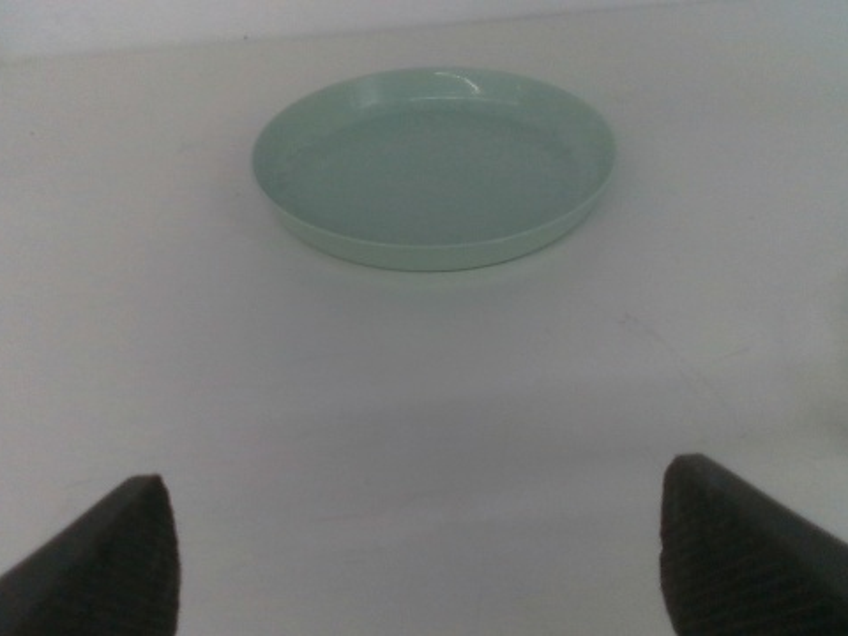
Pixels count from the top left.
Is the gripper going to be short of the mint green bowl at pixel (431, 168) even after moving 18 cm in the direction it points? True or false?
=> True.
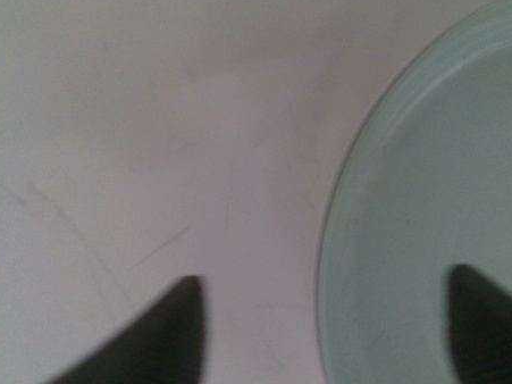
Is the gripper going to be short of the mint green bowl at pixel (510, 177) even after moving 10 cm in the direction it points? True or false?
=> False.
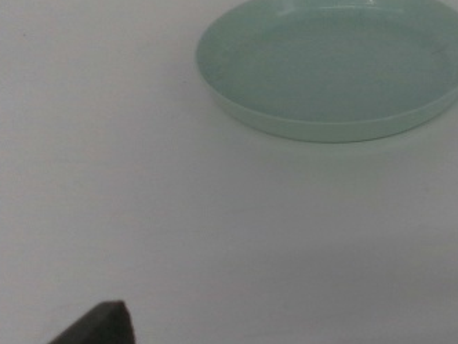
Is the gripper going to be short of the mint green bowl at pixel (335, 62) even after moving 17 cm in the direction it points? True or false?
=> True.
